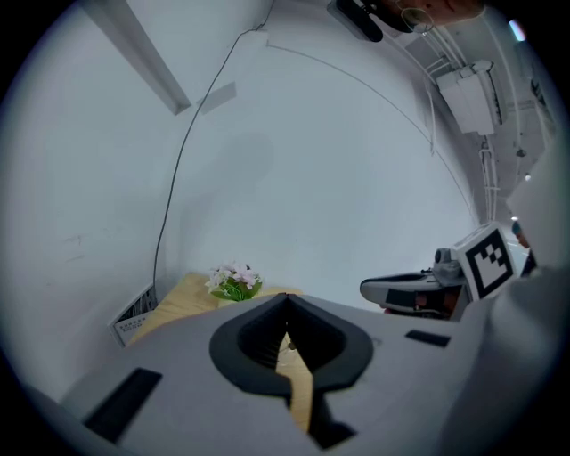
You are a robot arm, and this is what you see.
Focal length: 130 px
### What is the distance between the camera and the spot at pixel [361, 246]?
~30.0 in

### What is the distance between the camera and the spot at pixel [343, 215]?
~28.2 in

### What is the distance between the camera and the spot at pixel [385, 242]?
~31.6 in

